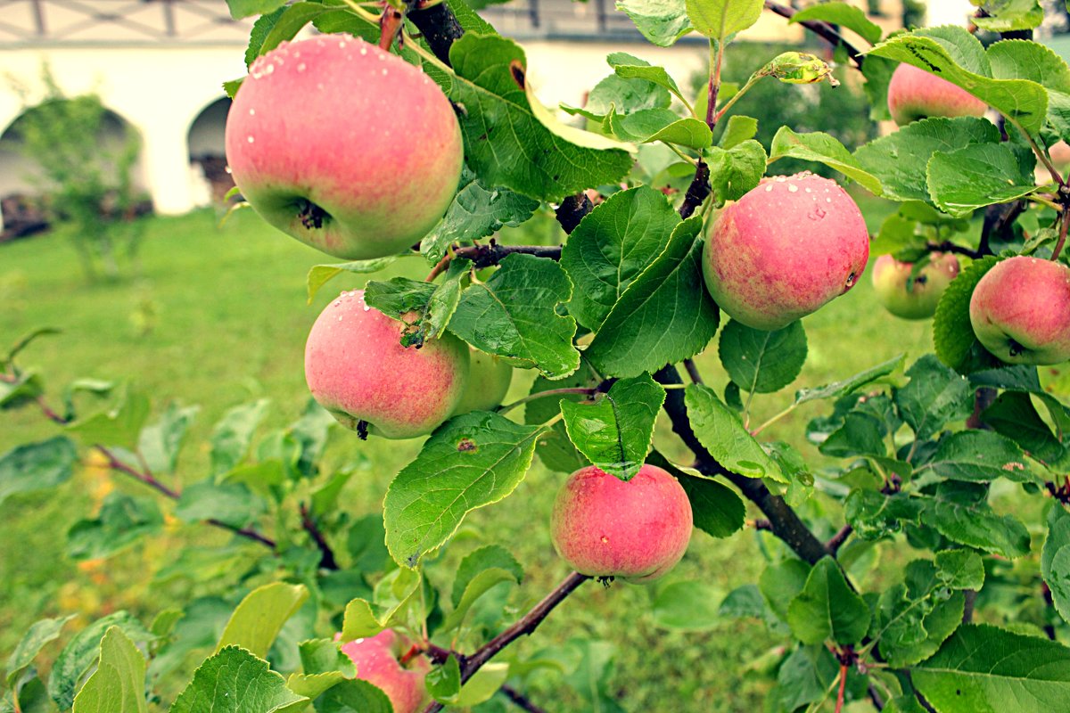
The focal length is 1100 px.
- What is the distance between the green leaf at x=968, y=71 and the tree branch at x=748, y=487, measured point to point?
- 21.6 centimetres
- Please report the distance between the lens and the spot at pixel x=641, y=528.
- 48.1 centimetres
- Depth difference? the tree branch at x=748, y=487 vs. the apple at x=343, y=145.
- 16.2 centimetres
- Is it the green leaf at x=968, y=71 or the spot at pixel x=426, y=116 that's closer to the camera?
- the spot at pixel x=426, y=116
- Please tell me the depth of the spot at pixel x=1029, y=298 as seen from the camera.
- 50.5 centimetres
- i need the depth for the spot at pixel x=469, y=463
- 45.6 centimetres
